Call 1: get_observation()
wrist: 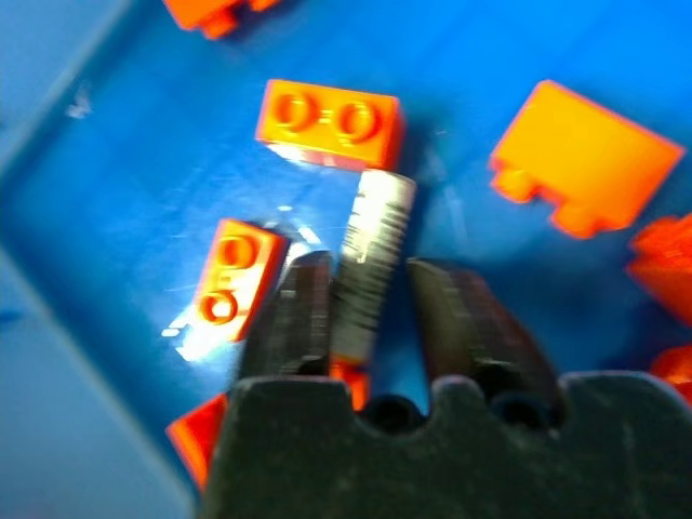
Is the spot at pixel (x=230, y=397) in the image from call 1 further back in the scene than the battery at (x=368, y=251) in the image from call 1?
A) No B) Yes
A
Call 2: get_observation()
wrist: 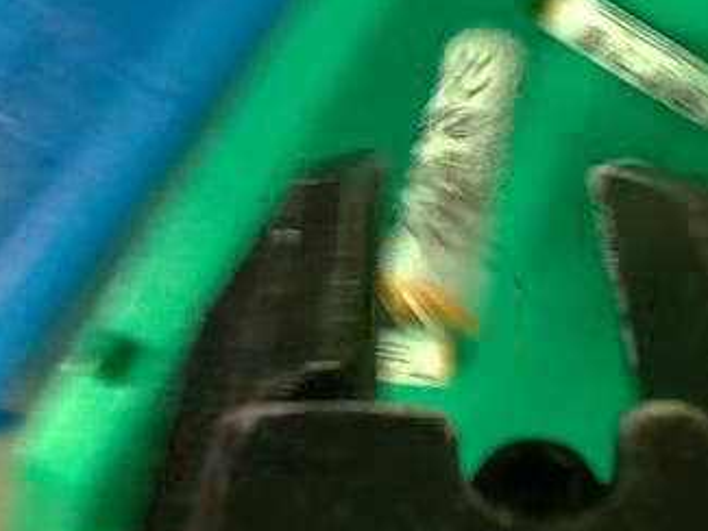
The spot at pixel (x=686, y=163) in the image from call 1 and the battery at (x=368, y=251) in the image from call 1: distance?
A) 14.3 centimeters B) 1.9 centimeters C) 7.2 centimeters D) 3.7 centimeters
C
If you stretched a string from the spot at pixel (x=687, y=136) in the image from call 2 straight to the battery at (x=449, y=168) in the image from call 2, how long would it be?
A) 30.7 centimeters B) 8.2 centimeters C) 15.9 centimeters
B
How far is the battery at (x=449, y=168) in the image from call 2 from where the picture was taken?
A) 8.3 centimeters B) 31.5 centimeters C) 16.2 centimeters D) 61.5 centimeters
C
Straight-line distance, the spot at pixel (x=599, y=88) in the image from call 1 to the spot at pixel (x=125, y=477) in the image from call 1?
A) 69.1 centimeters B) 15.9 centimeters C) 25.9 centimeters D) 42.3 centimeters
B
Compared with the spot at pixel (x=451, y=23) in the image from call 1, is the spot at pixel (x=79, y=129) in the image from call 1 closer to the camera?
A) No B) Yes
A
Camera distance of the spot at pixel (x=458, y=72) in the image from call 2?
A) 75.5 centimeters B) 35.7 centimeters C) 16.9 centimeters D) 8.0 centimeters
C
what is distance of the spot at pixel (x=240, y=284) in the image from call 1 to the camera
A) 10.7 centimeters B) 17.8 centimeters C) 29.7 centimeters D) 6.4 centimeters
A
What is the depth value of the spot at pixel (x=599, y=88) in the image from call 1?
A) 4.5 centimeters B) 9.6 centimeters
B
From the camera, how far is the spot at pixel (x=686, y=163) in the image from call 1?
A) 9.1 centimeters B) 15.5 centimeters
A
